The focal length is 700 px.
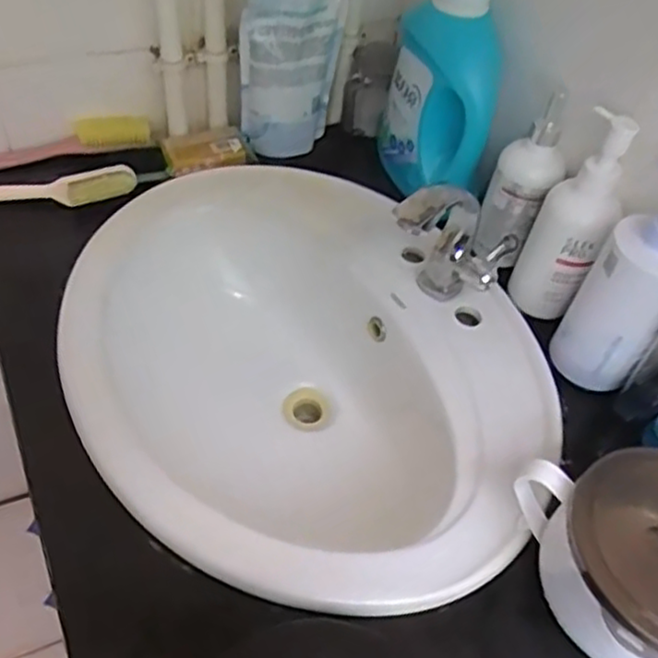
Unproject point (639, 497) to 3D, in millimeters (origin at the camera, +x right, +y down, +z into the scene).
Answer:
(233, 127, 540)

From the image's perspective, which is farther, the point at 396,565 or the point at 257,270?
the point at 257,270

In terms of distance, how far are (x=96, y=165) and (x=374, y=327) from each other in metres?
0.379

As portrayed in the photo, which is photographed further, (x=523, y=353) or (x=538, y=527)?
(x=523, y=353)

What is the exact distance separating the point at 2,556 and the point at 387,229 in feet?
3.328

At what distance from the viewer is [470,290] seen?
2.437ft

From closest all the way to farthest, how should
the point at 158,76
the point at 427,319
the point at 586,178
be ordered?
the point at 586,178 → the point at 427,319 → the point at 158,76

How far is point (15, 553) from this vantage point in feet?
4.302

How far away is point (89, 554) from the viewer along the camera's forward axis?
1.799 ft

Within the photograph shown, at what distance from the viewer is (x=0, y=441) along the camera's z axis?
126.2cm

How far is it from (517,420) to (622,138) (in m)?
0.263

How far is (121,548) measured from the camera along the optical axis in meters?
0.553

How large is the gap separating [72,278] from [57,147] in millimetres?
235

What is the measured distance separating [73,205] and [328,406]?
0.371 m

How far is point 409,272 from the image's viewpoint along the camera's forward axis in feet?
2.500

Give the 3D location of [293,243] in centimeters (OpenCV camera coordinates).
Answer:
(-4.0, -9.8, 80.3)

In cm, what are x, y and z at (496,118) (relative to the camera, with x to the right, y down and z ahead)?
(18.0, -22.6, 76.7)

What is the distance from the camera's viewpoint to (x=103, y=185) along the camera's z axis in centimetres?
79.1

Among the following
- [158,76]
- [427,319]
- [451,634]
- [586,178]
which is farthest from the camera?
[158,76]

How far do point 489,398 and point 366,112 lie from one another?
432mm

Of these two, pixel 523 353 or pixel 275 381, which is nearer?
pixel 523 353

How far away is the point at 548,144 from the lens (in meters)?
0.707

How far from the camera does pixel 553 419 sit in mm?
650
